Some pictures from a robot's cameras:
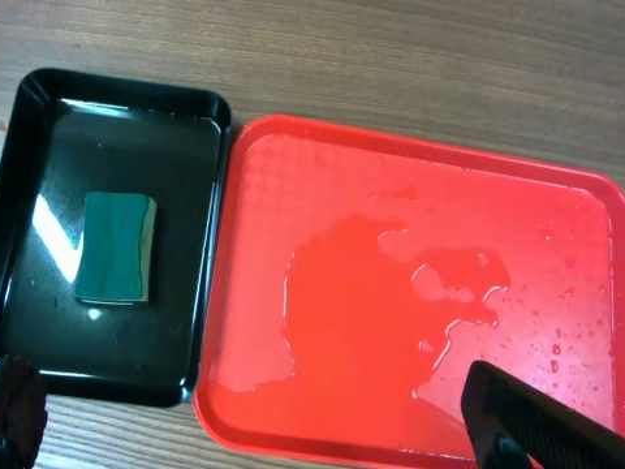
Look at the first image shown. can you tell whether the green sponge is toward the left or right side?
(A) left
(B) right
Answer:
A
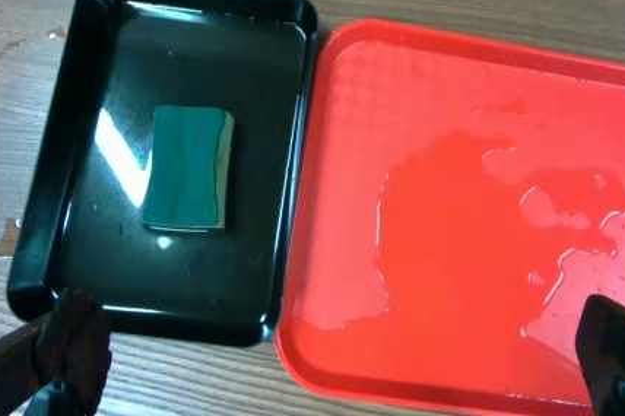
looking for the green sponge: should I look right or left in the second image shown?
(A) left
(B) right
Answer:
A
